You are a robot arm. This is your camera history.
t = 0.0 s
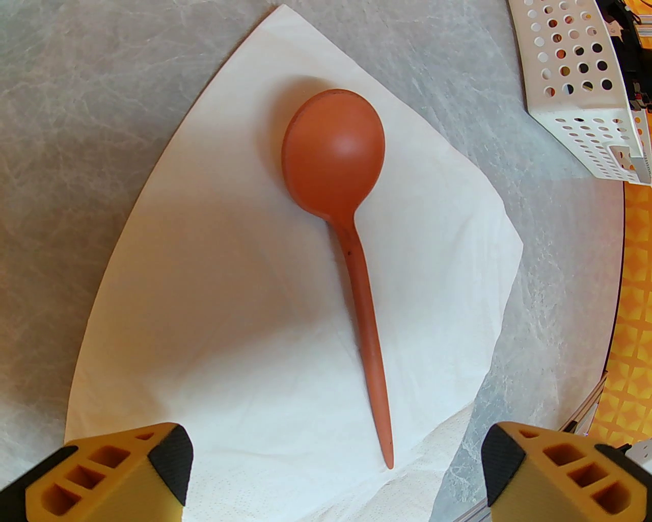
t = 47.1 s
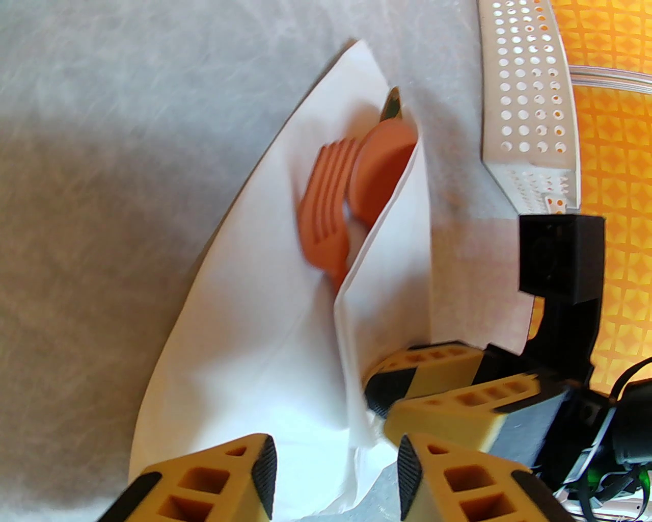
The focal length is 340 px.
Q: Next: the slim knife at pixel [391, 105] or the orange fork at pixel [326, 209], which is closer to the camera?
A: the orange fork
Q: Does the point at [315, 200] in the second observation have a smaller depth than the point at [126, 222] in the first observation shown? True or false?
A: false
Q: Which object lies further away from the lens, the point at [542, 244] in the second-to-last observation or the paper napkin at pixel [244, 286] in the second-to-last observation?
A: the point at [542, 244] in the second-to-last observation
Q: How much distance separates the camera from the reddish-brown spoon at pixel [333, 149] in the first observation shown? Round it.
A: about 0.10 metres
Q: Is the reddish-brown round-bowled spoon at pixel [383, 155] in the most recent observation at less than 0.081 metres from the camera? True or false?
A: false
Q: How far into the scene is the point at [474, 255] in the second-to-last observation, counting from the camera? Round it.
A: about 0.17 metres
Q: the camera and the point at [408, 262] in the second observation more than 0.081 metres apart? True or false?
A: true
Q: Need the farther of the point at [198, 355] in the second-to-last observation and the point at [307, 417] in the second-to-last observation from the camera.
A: the point at [307, 417] in the second-to-last observation
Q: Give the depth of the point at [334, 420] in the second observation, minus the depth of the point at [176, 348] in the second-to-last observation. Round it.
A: 0.05 metres
